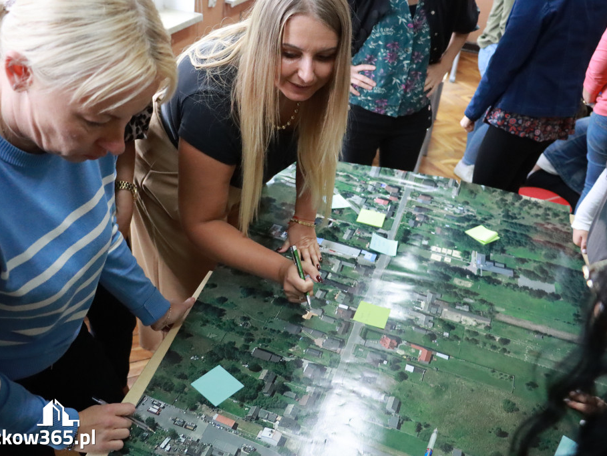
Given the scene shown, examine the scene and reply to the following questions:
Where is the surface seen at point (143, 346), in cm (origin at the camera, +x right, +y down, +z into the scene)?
(-53, 39, 164)

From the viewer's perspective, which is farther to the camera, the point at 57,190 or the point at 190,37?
the point at 190,37

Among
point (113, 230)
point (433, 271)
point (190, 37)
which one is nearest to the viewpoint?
point (113, 230)

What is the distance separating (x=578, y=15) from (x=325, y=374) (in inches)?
65.5

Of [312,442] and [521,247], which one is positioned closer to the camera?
[312,442]

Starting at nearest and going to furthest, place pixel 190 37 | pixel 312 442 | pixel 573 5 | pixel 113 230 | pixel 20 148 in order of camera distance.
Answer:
pixel 20 148 < pixel 312 442 < pixel 113 230 < pixel 573 5 < pixel 190 37

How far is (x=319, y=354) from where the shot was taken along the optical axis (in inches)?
44.0

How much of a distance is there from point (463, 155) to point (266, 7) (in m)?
3.00

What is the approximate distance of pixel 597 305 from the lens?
51 centimetres

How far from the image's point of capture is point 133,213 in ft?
5.17

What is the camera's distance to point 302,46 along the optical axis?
1.14 m

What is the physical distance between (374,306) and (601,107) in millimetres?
1784

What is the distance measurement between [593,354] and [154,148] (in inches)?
47.7

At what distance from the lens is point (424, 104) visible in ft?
6.64

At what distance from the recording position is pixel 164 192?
4.78 ft

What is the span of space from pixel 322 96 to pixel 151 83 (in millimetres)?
674

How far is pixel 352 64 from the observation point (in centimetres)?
198

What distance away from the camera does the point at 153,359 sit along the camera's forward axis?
104cm

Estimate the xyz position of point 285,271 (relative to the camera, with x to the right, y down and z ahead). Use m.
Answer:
(-0.04, 0.11, 1.23)

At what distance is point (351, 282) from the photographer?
132 centimetres

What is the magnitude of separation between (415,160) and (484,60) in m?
1.53

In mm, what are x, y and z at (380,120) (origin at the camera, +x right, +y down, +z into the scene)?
(307, -428, 1990)

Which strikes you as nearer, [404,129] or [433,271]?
[433,271]
